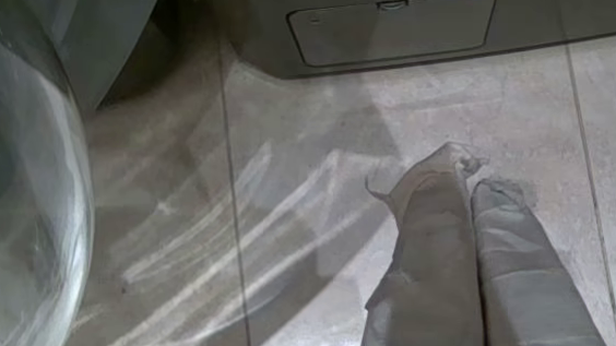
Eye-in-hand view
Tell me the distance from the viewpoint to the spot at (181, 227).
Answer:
68.3 centimeters.
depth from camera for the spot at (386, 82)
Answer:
69.3 centimeters.
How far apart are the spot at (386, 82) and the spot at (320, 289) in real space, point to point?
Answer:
21.0 centimeters.
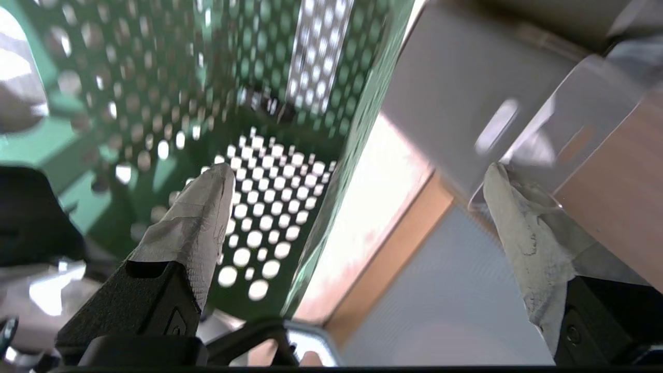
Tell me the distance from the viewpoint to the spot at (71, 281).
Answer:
31.1 centimeters.
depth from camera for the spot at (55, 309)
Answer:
30.7 centimeters.
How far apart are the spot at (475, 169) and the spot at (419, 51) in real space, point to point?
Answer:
20.9 centimeters.
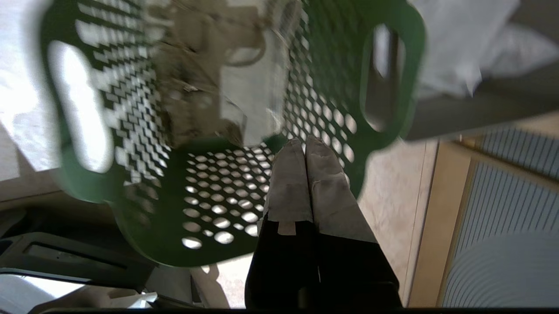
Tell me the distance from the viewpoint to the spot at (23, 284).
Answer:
33.4 centimeters.
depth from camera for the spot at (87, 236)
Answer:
55.1 centimeters.
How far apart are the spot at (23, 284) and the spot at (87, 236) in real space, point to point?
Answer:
22.9 centimeters.
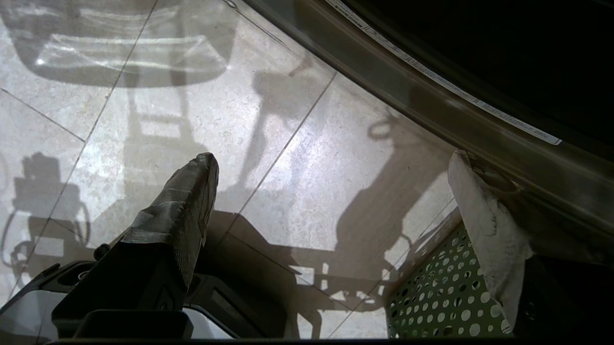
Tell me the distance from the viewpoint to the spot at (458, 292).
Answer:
49.5 centimeters.
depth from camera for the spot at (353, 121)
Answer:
59.9 centimeters.
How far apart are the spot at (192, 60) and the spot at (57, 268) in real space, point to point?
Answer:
41.6 centimeters.
